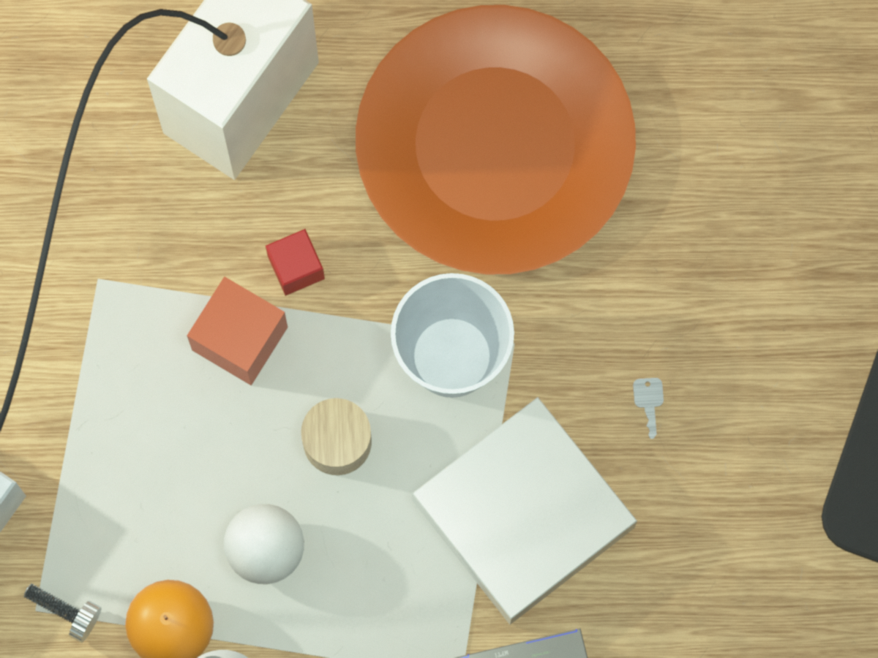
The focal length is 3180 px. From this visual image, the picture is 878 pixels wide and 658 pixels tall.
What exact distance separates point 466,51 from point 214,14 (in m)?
0.220

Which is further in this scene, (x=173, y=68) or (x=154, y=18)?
(x=154, y=18)

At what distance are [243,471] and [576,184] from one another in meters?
0.321

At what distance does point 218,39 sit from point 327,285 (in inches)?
8.45

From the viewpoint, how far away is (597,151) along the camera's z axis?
232.7 cm

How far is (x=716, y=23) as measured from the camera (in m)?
2.359

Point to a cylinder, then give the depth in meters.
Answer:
(336, 436), 2.252 meters

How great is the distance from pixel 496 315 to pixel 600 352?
0.097m

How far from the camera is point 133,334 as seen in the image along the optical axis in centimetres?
230.5

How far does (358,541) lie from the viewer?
2.272m

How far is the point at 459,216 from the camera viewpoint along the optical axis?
2321 mm

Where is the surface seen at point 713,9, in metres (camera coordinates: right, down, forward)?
(0.204, -0.237, 2.361)

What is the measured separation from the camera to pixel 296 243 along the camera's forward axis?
7.500ft

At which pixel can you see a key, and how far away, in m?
(649, 400), 2.293 m

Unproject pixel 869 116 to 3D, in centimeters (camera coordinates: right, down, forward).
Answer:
(31.7, -15.7, 234.3)

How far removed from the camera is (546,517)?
224.3cm

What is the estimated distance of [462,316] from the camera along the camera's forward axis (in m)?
2.297
